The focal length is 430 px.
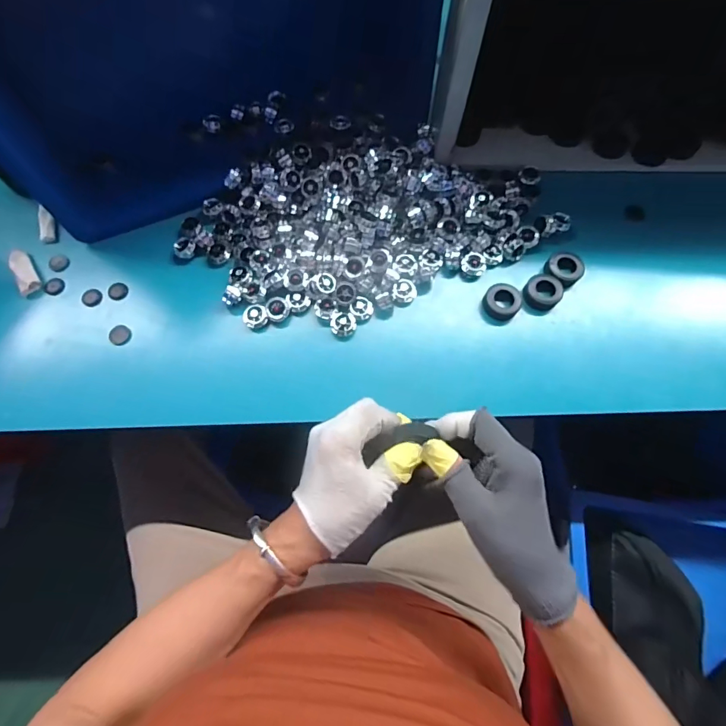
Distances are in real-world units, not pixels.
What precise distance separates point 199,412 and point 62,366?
152 millimetres

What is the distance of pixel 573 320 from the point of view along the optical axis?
46.4 cm

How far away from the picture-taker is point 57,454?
1.19m

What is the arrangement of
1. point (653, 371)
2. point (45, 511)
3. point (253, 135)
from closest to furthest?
point (653, 371), point (253, 135), point (45, 511)

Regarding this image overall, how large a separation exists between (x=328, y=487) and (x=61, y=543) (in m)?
1.36

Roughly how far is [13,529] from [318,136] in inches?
51.87

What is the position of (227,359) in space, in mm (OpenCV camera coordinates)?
(-146, -7, 454)

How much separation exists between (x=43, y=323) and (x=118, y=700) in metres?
0.36

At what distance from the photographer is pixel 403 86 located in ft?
1.61

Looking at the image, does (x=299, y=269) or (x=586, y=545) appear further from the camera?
(x=586, y=545)

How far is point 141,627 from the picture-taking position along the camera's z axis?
347 millimetres

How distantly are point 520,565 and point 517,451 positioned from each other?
0.08 m

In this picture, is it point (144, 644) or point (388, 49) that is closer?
point (144, 644)

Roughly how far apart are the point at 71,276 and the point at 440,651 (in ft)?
1.72

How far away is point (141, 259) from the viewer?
1.550ft

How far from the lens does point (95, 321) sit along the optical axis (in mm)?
449

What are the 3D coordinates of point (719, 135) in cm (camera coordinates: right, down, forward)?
(41.3, -26.7, 49.4)

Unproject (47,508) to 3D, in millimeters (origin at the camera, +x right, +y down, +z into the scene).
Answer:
(-903, 407, 1224)

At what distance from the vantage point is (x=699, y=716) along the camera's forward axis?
1.715ft

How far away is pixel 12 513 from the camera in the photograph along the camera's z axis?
3.728 ft

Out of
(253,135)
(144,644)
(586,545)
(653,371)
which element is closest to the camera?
(144,644)

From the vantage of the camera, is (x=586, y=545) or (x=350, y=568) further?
(x=586, y=545)

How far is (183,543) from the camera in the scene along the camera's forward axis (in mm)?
582
